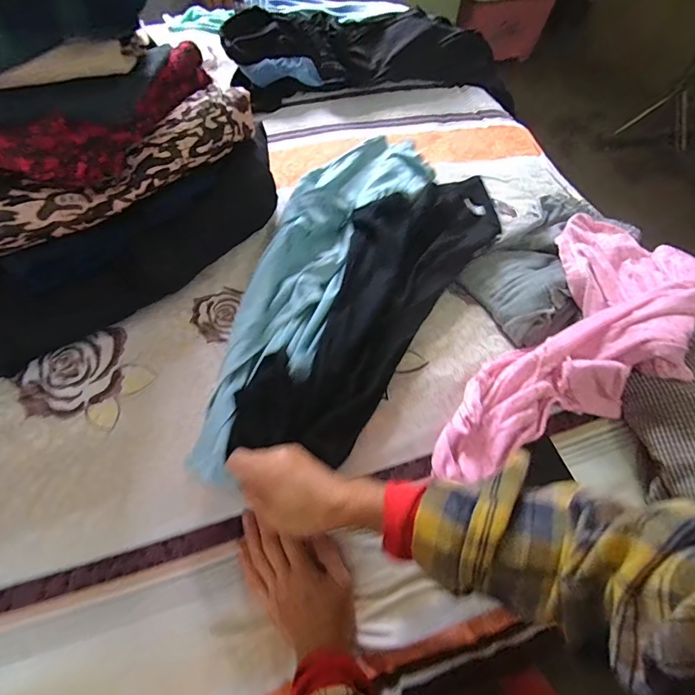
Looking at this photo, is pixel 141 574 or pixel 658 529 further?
pixel 141 574

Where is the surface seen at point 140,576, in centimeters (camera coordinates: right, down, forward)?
(-21.0, 23.2, 42.7)

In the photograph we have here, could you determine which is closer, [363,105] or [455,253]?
[455,253]

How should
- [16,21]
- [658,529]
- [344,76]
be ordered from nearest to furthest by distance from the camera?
1. [658,529]
2. [16,21]
3. [344,76]

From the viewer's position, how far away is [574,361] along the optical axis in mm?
507

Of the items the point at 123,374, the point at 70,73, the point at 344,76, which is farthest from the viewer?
the point at 344,76

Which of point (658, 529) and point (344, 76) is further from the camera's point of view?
point (344, 76)

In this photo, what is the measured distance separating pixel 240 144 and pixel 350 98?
425 millimetres

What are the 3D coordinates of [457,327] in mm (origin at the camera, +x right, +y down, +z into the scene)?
(152, -28, 580)

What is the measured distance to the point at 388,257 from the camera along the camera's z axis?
59.4 cm

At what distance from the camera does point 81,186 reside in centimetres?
49.2

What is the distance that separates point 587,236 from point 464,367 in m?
0.30

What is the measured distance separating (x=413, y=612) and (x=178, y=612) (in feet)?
0.79

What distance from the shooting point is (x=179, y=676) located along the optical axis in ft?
1.34

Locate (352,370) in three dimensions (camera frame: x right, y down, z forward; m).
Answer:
(0.006, 0.027, 0.489)

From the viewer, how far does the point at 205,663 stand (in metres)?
0.41

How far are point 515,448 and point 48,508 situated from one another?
0.51 m

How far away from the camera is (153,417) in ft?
1.62

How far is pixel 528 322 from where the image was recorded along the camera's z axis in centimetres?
55.7

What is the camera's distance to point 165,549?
0.44m

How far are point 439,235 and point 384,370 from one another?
261 millimetres

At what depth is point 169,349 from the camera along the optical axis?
1.802ft

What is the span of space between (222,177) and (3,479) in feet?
1.50
